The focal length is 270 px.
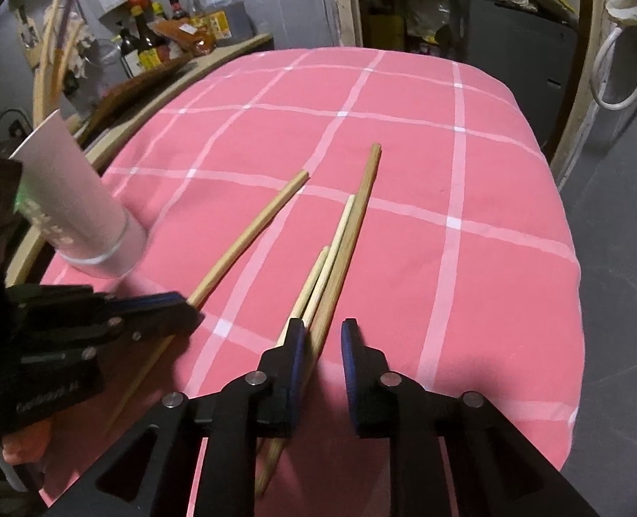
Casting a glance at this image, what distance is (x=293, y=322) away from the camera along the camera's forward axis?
0.379 ft

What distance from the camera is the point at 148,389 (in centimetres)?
12.0

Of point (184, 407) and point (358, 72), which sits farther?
point (358, 72)

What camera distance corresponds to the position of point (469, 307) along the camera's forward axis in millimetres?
121

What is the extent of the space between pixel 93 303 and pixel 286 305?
11.6cm

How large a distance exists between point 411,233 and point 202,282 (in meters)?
0.12

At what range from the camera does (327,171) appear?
7.31 inches

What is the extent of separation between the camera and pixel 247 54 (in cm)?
56.7

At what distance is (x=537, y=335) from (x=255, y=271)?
0.530 ft

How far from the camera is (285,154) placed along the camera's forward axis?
0.20 m

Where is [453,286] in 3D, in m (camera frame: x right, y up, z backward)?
(0.071, -0.015, -0.129)

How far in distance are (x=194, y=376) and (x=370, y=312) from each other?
3.85 inches

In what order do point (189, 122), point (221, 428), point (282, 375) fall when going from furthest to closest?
point (189, 122)
point (282, 375)
point (221, 428)

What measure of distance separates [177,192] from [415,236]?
0.620ft

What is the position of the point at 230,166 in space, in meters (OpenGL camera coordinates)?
(-0.072, 0.076, -0.207)

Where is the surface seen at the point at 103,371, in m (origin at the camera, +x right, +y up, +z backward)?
(-0.084, -0.045, -0.074)

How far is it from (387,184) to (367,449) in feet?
0.51

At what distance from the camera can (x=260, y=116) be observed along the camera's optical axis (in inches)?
9.39

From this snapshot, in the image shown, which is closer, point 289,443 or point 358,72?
point 289,443

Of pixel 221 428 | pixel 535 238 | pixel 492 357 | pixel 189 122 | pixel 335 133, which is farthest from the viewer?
pixel 189 122

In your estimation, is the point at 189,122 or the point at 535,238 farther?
the point at 189,122

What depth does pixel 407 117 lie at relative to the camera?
0.21m

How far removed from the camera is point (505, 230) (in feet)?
0.46
